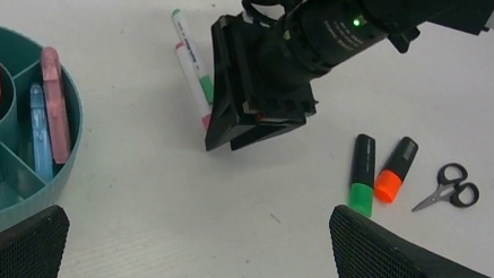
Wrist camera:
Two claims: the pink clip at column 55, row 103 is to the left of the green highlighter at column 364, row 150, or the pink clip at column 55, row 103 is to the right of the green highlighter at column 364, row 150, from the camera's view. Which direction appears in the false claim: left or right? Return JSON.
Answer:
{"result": "right"}
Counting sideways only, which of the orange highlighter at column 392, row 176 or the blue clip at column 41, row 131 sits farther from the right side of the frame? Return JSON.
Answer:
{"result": "the blue clip"}
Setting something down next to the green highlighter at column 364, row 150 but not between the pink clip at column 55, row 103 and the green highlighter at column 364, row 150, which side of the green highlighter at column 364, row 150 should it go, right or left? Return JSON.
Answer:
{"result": "right"}
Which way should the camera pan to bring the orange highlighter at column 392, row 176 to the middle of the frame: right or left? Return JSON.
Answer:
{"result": "right"}
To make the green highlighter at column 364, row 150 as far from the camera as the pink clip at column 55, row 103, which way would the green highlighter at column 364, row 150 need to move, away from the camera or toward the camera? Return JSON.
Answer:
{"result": "toward the camera"}
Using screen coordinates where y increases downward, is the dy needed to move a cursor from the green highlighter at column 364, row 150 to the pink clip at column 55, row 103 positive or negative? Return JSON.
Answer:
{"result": "negative"}
